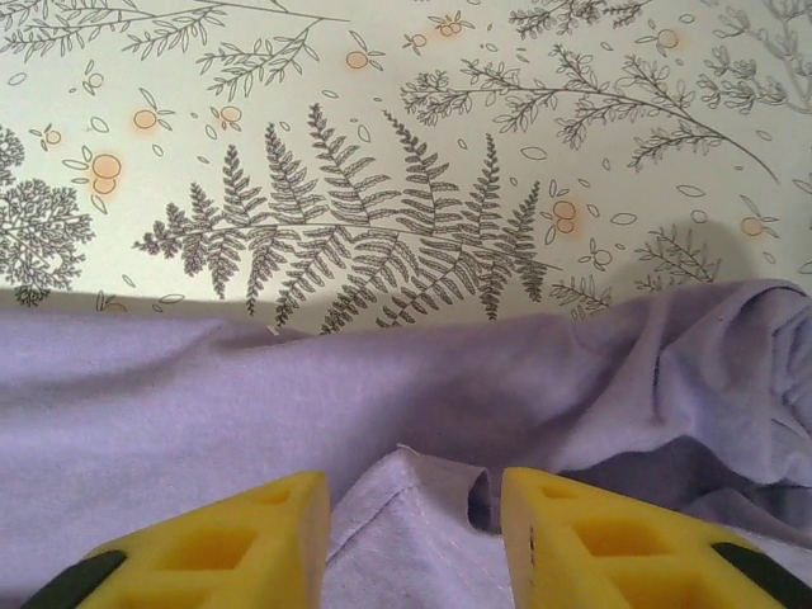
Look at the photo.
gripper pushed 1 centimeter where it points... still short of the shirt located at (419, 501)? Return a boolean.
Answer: True
